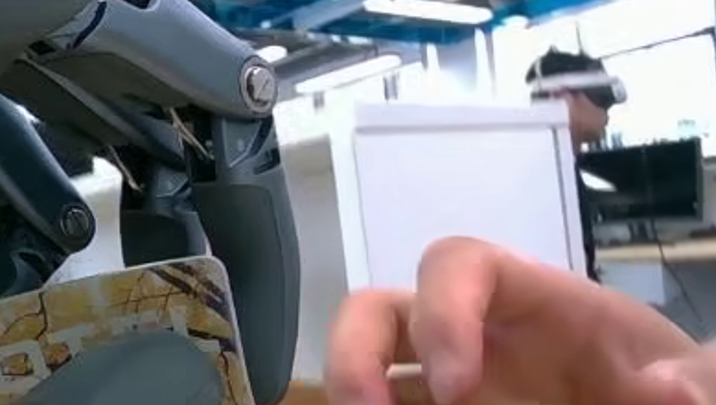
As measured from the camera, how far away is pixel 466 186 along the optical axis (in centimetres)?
43.9

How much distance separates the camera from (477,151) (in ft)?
1.46

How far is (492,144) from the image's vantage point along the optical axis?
457 mm

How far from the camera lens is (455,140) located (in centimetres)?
43.4

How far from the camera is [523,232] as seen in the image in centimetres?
47.7

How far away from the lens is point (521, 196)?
0.48 m

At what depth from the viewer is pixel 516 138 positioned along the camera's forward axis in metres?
0.47

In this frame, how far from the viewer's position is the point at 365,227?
384 millimetres

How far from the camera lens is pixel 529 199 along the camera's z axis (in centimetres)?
48.1
